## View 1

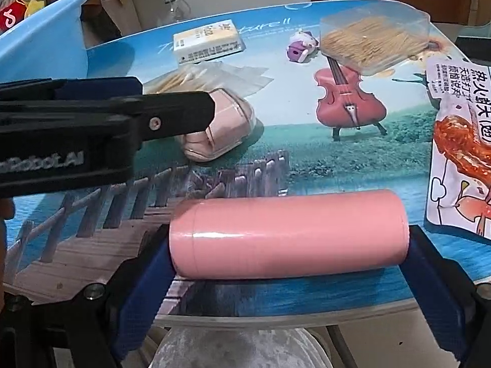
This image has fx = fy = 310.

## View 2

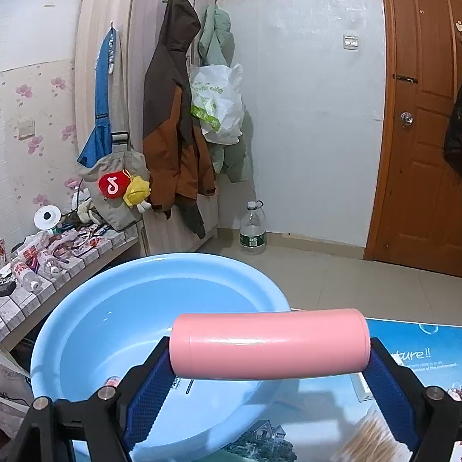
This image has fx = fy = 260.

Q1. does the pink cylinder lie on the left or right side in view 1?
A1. Right

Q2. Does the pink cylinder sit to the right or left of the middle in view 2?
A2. Right

